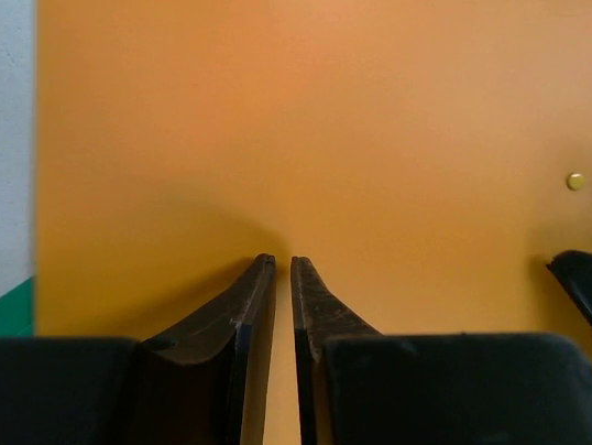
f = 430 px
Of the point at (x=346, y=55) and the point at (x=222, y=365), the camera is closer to the point at (x=222, y=365).
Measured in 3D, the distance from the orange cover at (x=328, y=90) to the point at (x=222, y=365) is 12 centimetres.
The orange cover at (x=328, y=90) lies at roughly 15 centimetres from the camera.
